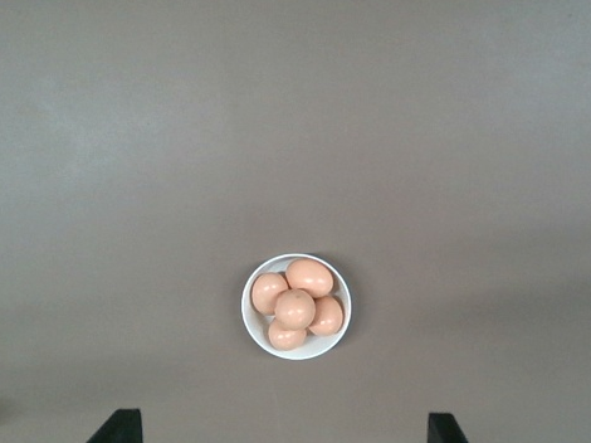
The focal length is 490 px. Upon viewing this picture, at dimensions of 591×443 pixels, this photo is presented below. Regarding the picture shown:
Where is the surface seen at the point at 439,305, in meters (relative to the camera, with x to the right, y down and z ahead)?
(0.169, 0.098, 0.558)

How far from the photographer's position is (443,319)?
560mm

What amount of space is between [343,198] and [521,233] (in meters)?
0.207

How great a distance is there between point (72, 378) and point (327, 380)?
0.314 meters

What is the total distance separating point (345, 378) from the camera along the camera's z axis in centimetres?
57.8

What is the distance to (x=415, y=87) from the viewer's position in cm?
53.0

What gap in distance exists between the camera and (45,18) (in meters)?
0.548

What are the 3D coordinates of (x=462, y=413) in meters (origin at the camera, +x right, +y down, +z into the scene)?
(0.204, 0.235, 0.572)

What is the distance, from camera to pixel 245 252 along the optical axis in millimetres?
567

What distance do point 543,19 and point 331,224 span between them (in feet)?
1.035

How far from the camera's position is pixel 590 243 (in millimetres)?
537

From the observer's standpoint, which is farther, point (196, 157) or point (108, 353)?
point (108, 353)

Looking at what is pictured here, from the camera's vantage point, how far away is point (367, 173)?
1.790 ft

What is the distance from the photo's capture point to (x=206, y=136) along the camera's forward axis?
55.2 centimetres

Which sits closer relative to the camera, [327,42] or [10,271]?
[327,42]

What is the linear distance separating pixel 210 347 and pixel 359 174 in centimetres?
27.1

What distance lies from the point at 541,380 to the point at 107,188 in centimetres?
55.9

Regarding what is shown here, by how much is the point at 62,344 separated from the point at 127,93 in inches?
12.17

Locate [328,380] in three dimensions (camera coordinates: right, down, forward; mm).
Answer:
(40, 193, 580)

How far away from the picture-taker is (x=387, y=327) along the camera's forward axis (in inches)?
22.29

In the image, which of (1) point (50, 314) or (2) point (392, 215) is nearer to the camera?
(2) point (392, 215)
